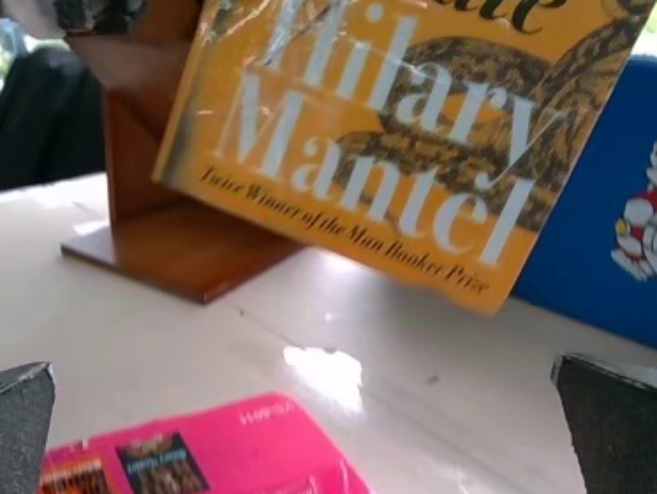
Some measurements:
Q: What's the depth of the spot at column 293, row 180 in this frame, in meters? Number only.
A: 0.264
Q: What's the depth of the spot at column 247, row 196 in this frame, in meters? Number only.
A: 0.269
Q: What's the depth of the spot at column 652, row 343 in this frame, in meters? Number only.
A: 0.472
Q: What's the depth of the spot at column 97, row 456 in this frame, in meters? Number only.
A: 0.304
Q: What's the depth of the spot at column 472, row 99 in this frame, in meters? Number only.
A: 0.251
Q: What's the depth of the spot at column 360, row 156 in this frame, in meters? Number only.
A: 0.259
